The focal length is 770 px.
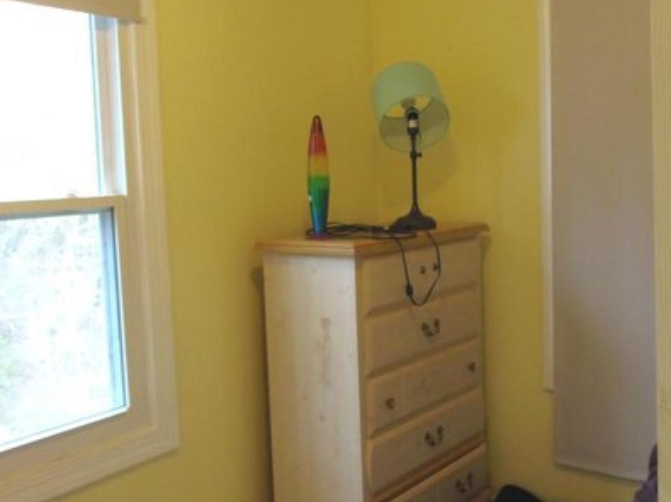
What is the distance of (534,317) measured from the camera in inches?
115

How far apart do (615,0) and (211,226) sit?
5.09 ft

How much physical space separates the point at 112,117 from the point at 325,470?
49.9 inches

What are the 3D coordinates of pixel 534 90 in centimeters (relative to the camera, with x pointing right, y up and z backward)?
(71, 58, -284)

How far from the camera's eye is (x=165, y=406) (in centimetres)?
229

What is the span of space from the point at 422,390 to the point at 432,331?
204 millimetres

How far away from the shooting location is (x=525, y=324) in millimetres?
2946

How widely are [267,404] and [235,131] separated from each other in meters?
0.95

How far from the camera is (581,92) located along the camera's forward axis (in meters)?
2.74

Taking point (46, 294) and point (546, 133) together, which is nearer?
point (46, 294)

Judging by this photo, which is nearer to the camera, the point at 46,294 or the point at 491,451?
the point at 46,294

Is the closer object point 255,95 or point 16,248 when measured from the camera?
point 16,248

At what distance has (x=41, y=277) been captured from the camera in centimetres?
203

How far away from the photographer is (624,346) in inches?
108

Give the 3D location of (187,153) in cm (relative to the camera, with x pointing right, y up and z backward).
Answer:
(-46, 30, -235)

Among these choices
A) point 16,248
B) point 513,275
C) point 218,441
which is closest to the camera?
point 16,248

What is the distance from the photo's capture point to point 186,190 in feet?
7.71

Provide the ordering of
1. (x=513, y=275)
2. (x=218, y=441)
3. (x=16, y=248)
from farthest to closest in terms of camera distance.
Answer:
1. (x=513, y=275)
2. (x=218, y=441)
3. (x=16, y=248)

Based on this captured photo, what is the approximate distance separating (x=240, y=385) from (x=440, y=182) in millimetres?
1153

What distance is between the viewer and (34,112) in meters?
2.00

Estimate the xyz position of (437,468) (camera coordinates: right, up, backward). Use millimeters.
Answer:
(353, -762, -2725)

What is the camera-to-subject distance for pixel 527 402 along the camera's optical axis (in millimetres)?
2971

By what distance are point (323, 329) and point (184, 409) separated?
0.50 metres
